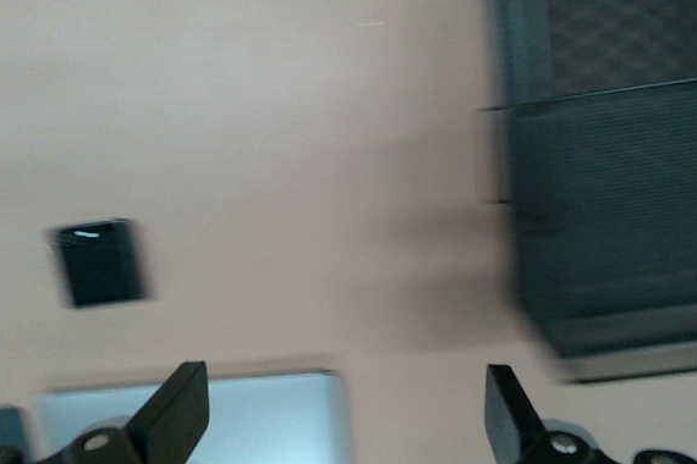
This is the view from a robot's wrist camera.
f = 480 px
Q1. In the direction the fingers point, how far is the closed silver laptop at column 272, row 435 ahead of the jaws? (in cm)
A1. 30.6 cm

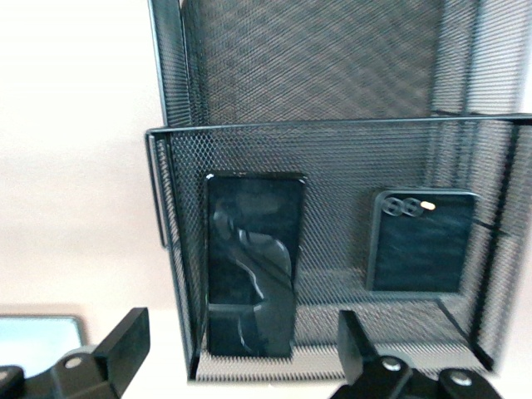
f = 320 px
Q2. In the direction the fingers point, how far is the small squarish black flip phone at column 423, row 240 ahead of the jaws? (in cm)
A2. 6.7 cm

